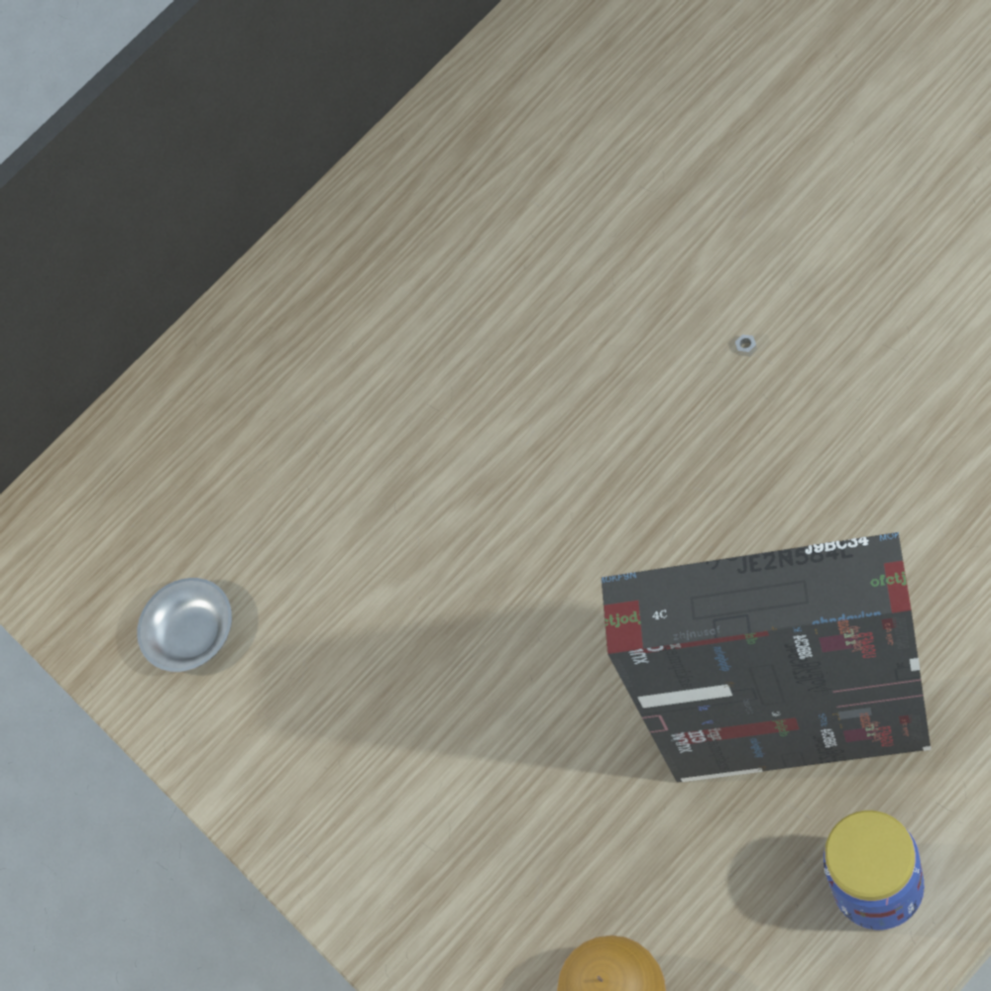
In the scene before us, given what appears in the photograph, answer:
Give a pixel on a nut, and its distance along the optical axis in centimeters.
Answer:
(747, 350), 159.7 centimeters

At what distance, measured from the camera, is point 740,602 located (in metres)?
1.206

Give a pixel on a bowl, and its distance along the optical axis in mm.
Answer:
[184,624], 1622 mm

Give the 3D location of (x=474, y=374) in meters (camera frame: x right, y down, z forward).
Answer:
(-0.019, -0.108, 1.666)

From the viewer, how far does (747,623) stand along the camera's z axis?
1198 mm

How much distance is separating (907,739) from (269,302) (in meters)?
0.730

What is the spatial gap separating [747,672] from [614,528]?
0.329 metres

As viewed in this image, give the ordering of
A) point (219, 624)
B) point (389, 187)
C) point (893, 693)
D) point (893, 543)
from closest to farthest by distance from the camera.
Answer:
point (893, 543) < point (893, 693) < point (219, 624) < point (389, 187)

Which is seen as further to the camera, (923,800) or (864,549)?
(923,800)

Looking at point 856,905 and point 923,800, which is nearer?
point 856,905

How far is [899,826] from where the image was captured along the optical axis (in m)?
1.302

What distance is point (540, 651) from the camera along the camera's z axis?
1532 millimetres

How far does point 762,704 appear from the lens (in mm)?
1310

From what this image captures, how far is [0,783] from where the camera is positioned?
93.61 inches

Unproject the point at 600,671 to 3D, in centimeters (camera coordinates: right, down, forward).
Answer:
(8.4, 14.2, 151.1)

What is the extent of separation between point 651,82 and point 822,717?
0.694 m

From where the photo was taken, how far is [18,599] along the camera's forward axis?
168.1 centimetres

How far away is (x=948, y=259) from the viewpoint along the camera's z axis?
1.598m

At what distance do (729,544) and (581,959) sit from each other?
372mm
